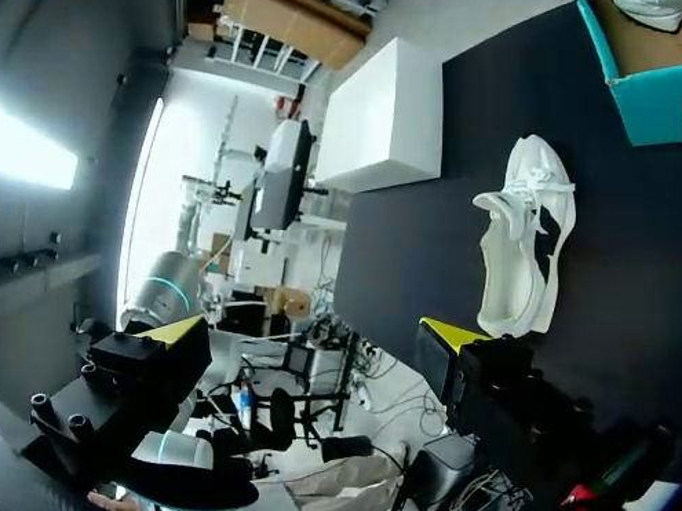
please estimate depth for the spot at pixel [458, 79]
Options: 0.24 meters | 2.46 meters | 1.14 meters | 0.53 meters
0.53 meters
please estimate depth for the spot at pixel [270, 182]
Options: 0.47 meters | 0.99 meters | 2.10 meters
2.10 meters
please estimate depth for the spot at pixel [193, 17]
Options: 0.77 meters | 6.01 meters | 3.03 meters | 1.53 meters
3.03 meters
please estimate depth for the spot at pixel [429, 3]
Options: 1.12 meters | 1.66 meters | 2.46 meters | 0.75 meters
1.66 meters
please estimate depth for the spot at pixel [394, 369]
Options: 2.67 meters | 1.71 meters
1.71 meters
please estimate depth for the spot at pixel [150, 222]
Options: 3.98 meters | 2.12 meters | 1.13 meters
3.98 meters
